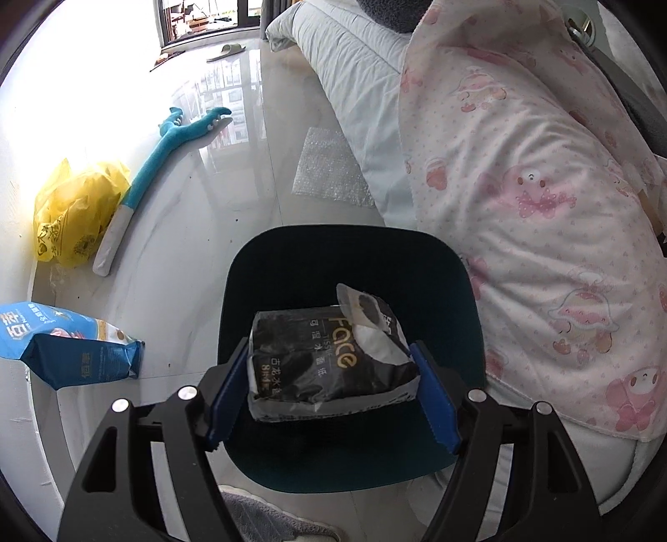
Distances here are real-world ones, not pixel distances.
The distance of pixel column 164, row 237 from pixel column 356, row 209 is about 18.0 inches.
The estimated depth of pixel column 325, row 60 from the camera is 16.5 inches.
Relative to the camera, pixel column 356, row 209 sits at a depth of 22.9 inches.
